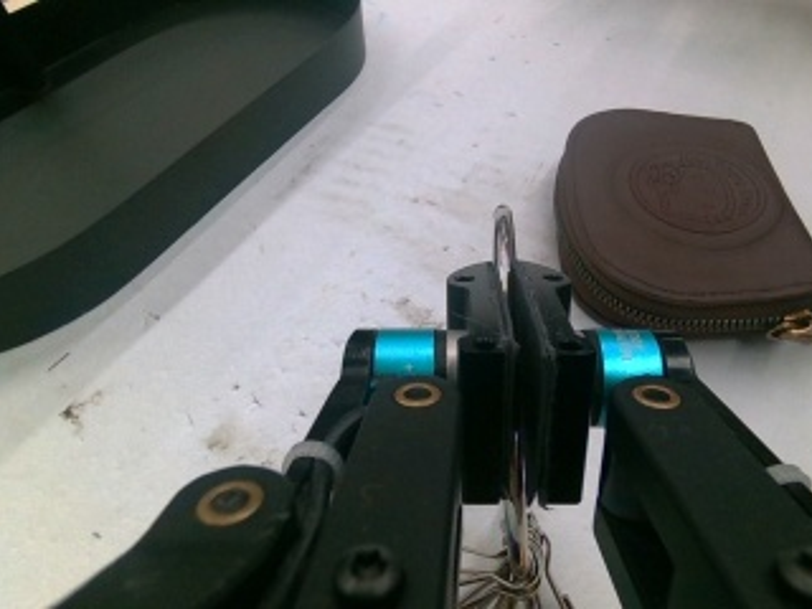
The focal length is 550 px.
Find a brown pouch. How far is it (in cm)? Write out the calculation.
Position in the image: (691, 260)
Opposite edges: (557, 215), (805, 231)
Size in pixels = √((805 − 557)² + (231 − 215)²) = 249 px
Physical size ≈ 8.5 cm
Distance from the camera = focal length × physical size / size in pixels = 550 × 8.5 / 249 = 18.8 cm
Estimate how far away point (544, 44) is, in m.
0.325
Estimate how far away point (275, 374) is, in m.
0.186
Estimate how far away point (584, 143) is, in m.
0.223
